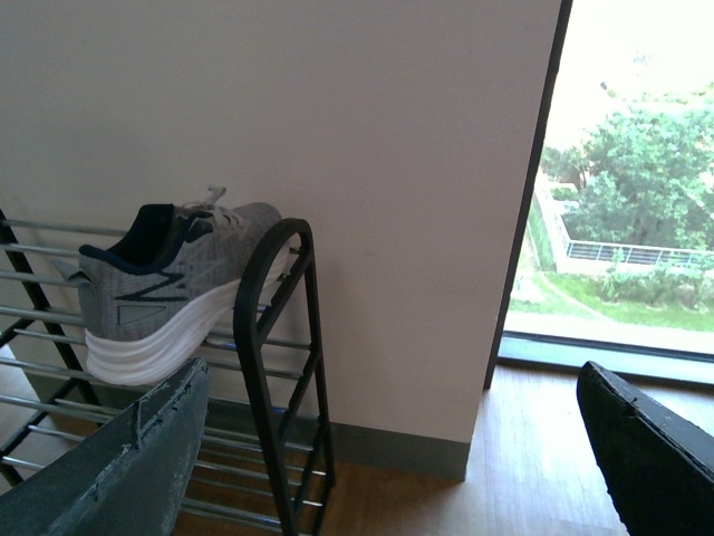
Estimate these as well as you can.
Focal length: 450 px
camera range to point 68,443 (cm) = 91.2
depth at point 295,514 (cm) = 54.3
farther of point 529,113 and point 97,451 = point 529,113
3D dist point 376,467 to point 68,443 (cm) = 63.9
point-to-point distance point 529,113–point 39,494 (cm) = 51.7
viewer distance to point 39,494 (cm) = 6.1
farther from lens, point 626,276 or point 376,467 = point 626,276
